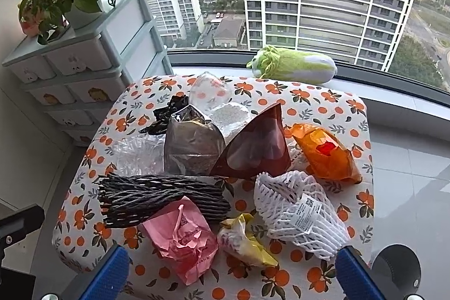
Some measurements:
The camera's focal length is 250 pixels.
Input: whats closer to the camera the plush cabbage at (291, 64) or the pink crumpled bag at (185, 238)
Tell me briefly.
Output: Looks like the pink crumpled bag.
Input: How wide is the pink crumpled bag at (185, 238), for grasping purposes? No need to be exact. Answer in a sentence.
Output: I'd put it at 9 centimeters.
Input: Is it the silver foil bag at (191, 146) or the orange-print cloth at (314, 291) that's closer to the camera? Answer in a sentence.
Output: I'd say the orange-print cloth.
